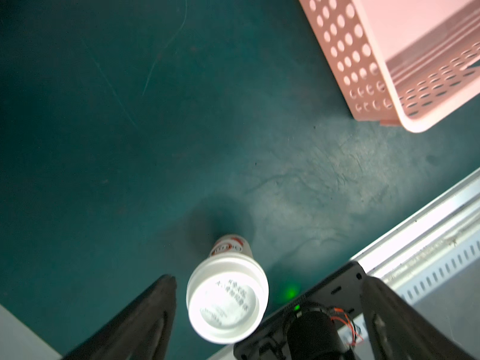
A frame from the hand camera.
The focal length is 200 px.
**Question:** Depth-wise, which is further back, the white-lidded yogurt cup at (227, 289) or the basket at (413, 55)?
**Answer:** the basket

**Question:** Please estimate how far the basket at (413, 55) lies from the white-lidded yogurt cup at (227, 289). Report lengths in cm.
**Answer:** 29.9cm

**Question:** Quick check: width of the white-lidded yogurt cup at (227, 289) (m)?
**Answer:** 0.067m

